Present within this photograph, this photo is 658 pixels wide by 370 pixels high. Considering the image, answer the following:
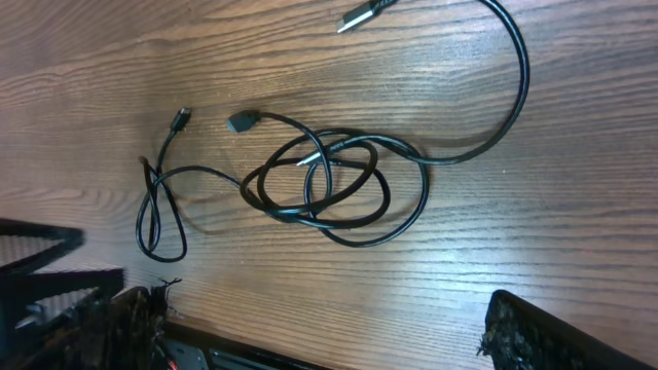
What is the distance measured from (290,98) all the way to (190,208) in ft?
0.617

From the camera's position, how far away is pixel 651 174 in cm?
19.0

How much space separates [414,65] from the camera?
225 mm

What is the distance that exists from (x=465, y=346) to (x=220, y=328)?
300 millimetres

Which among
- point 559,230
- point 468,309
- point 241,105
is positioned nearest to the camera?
point 559,230

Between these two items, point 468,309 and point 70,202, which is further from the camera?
point 70,202

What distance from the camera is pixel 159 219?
0.409 metres

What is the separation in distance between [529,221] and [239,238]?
0.270 meters

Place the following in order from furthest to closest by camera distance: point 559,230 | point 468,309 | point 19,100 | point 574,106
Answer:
point 19,100, point 468,309, point 559,230, point 574,106

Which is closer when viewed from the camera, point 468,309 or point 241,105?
point 468,309

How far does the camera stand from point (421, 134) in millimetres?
239

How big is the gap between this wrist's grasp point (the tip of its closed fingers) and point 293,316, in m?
0.291

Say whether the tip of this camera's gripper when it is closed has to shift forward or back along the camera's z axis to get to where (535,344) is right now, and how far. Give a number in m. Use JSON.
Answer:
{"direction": "back", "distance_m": 0.021}

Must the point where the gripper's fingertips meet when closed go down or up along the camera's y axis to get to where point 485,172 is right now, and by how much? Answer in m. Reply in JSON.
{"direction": "up", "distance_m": 0.042}

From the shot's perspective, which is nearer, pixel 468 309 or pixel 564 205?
pixel 564 205

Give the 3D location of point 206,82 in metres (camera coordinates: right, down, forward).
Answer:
(-0.111, -0.093, 0.307)

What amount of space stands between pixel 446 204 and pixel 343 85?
117 millimetres

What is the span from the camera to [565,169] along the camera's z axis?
207 mm

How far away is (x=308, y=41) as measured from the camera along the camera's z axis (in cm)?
25.2

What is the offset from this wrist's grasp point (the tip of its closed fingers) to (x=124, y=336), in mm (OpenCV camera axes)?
(-47, 1, -18)

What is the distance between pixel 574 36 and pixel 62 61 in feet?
1.634

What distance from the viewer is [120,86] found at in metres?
0.360

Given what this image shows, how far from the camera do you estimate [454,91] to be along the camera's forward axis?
0.721 feet

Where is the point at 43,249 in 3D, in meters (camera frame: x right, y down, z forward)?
(-0.226, 0.053, 0.264)

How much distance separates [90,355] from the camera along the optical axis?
67 mm

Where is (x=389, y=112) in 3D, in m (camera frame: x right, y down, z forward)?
(0.046, -0.052, 0.243)

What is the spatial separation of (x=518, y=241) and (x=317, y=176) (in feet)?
0.528
